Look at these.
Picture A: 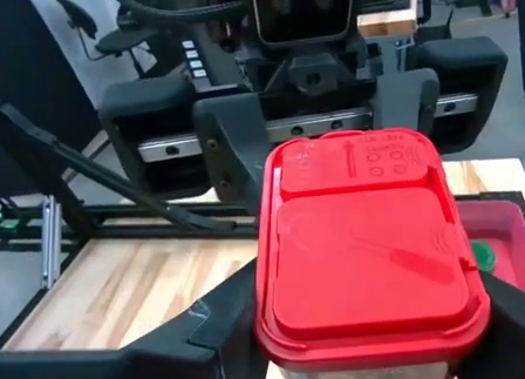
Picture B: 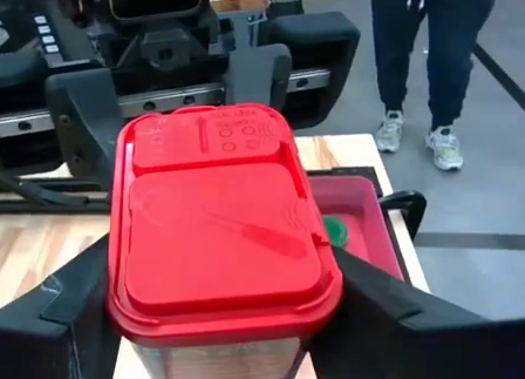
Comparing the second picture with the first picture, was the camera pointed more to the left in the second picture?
no
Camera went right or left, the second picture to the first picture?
left
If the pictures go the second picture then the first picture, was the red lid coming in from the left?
yes
